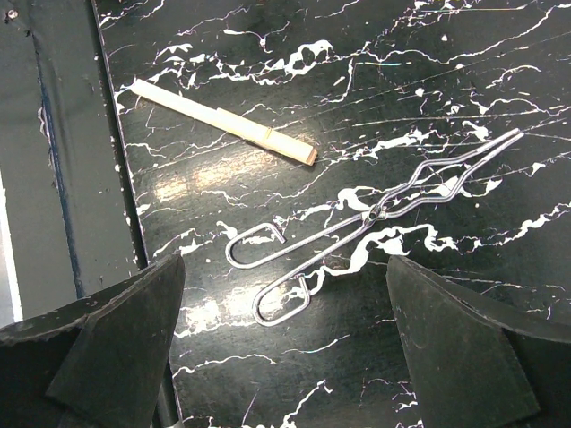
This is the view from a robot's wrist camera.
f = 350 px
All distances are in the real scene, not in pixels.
point x=91, y=116 distance from point x=507, y=351: 36.4 cm
point x=53, y=355 distance from the pale wooden stick seen at x=223, y=121: 24.9 cm
point x=159, y=239 distance from point x=216, y=162: 8.3 cm
point x=170, y=268 distance from point x=97, y=287: 21.6 cm
camera-to-pale wooden stick seen at x=223, y=121 distance: 29.2 cm
point x=53, y=355/point x=97, y=287 farther from lens: point x=97, y=287
